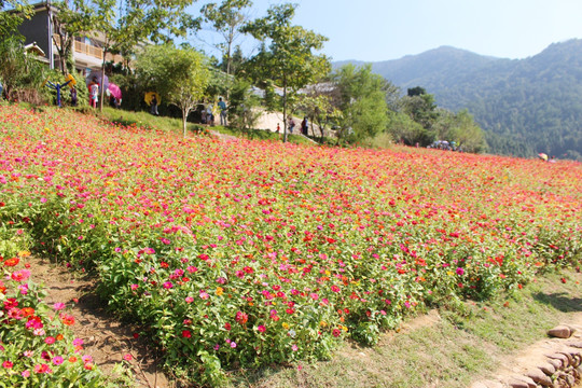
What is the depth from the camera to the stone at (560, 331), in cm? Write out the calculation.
Edge pixels: (547, 330), (573, 332)
True span across the view ≈ 32.0 cm
Span in pixels = √((573 − 547)² + (332 − 330)²) = 26 px
Focal length ≈ 380 px
Depth = focal length × true span / span in pixels = 380 × 32.0 / 26 = 467.7 cm
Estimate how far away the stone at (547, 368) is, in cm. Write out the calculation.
Edge pixels: (539, 364), (552, 375)
True span across the view ≈ 17.7 cm
Span in pixels = √((552 − 539)² + (375 − 364)²) = 17 px
Depth = focal length × true span / span in pixels = 380 × 17.7 / 17 = 395.6 cm
